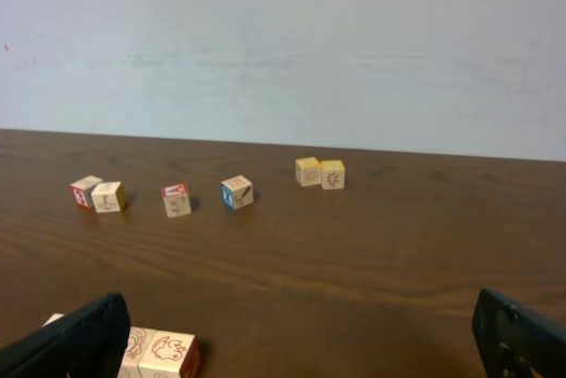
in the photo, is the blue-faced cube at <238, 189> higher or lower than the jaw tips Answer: Higher.
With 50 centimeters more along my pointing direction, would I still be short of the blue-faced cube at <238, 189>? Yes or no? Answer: No.
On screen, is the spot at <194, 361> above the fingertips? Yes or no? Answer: No.
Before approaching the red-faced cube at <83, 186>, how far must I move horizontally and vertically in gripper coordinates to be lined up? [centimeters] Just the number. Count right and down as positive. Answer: [-27, 11]
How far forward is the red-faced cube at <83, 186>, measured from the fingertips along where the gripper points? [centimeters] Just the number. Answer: 34
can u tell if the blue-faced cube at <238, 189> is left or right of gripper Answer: left
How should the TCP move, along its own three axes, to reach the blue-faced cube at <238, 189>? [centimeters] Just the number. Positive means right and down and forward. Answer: [-7, 10, 32]
